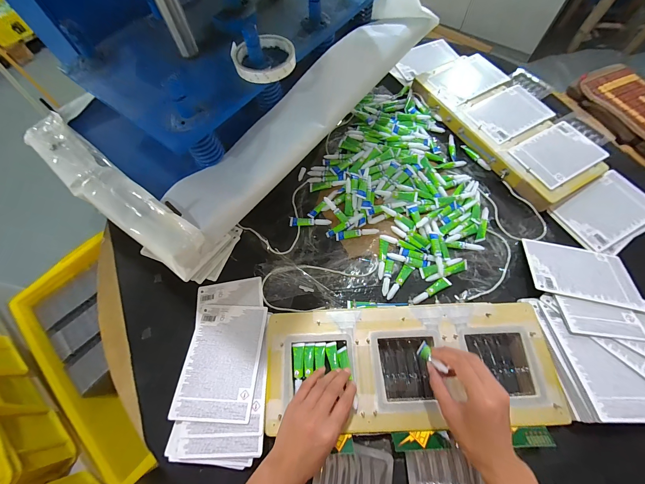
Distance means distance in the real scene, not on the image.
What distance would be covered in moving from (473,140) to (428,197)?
185mm

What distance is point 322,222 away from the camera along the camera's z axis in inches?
21.43

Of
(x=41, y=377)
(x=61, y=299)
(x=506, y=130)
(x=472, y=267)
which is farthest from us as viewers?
(x=61, y=299)

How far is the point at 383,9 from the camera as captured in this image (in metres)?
0.52

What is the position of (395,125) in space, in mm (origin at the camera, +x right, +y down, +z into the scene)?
(168, -265, 622)

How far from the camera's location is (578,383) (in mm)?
379

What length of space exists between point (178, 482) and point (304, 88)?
85.0 cm

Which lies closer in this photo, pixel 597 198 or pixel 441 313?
pixel 441 313

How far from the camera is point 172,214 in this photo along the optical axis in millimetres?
364

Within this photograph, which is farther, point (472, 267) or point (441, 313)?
point (472, 267)

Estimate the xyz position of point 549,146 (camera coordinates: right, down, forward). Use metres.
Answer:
(0.473, -0.199, 0.569)

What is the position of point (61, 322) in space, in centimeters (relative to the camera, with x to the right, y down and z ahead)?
(-67.8, 20.9, 70.8)

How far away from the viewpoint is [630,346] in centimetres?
40.6

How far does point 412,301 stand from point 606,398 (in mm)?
270

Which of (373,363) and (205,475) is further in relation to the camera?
(205,475)

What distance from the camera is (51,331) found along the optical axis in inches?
27.50

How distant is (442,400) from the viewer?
325 millimetres

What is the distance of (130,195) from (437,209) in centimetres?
52.5

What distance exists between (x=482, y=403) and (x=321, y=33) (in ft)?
1.83

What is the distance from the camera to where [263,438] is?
376 millimetres

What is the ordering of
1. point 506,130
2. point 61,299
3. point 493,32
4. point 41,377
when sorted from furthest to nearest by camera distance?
point 493,32 → point 61,299 → point 41,377 → point 506,130

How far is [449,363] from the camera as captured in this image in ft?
1.10

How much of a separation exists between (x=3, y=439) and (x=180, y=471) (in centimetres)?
32.3
